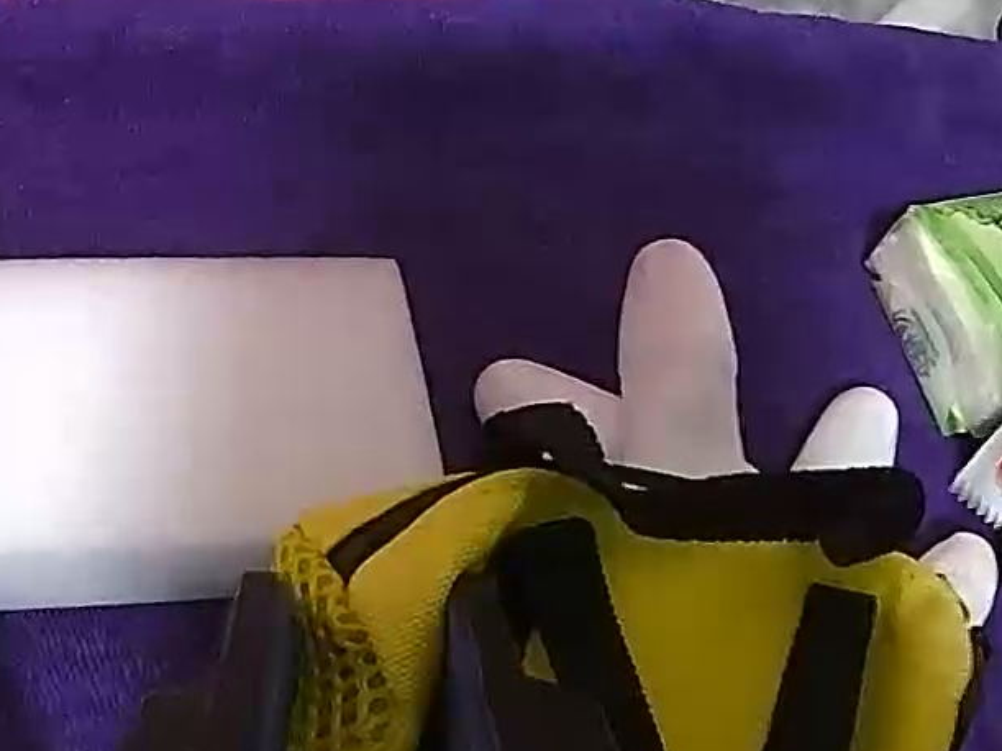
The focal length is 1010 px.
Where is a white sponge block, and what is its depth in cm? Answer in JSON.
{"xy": [117, 427], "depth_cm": 14.1}
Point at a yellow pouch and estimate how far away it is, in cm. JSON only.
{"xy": [801, 686], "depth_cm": 12.7}
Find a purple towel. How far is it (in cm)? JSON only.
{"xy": [519, 138], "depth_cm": 21.7}
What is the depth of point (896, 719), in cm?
11.8
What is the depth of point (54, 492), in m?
0.135
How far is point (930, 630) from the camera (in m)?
0.122
